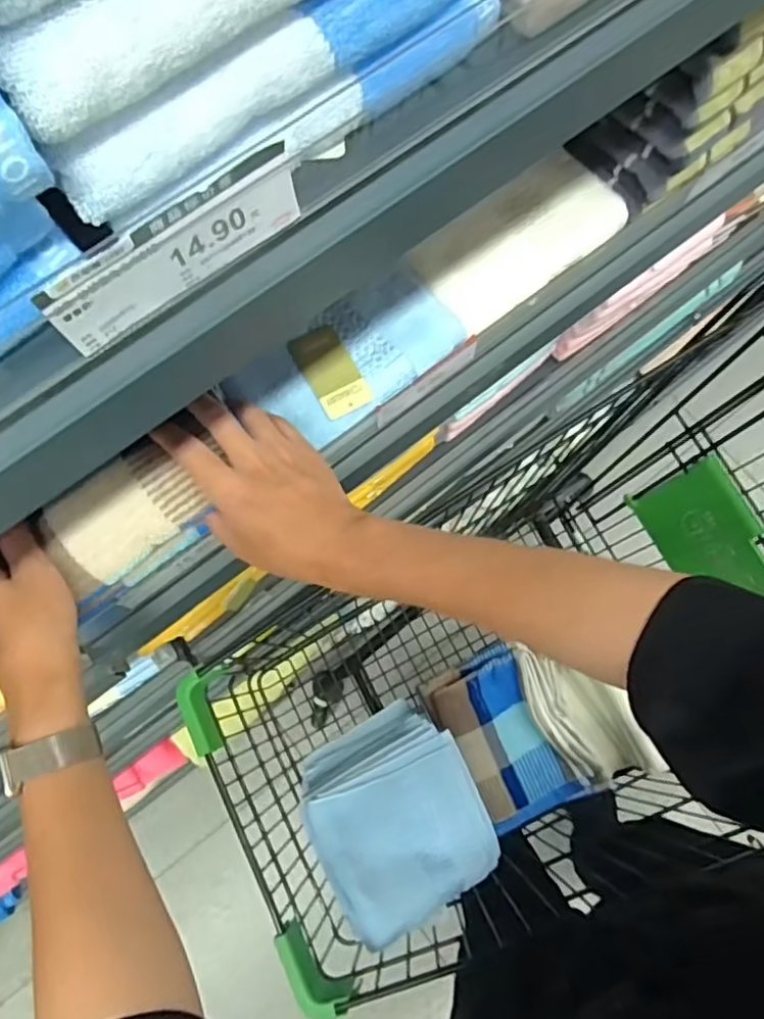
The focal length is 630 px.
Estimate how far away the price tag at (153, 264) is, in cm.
22.5
